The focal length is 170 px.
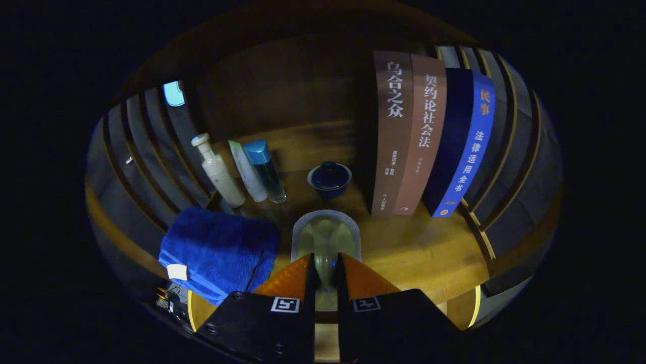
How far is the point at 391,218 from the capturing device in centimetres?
25.0

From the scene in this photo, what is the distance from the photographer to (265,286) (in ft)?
0.26

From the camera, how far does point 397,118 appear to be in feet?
0.45

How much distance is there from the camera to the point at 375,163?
0.613 ft

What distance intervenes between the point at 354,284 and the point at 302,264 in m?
0.05

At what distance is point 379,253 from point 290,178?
10.25 inches

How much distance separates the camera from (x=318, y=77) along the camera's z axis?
0.23m

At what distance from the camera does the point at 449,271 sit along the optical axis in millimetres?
155

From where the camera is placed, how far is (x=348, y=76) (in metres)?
0.23

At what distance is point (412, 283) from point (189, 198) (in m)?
0.42

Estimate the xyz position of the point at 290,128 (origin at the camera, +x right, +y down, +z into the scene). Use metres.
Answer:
(-0.074, -0.141, 0.312)

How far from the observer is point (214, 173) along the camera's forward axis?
0.822ft

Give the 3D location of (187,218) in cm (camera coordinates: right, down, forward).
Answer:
(-22.4, 5.4, 19.2)

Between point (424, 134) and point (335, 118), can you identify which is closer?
point (424, 134)

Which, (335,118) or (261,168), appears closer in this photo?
(261,168)

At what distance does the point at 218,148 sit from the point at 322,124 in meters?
0.27

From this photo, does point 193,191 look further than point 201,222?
Yes

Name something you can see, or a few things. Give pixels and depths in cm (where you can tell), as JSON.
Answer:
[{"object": "blue book", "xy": [465, 146]}, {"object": "blue-capped bottle", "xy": [265, 169], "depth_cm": 25.5}, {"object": "wooden countertop", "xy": [419, 253], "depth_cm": 19.4}, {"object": "white pump bottle", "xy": [218, 172], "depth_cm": 25.5}, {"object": "small dark blue lidded cup", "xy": [329, 179], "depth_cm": 27.0}, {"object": "folded blue towel", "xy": [217, 250], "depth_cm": 16.6}]
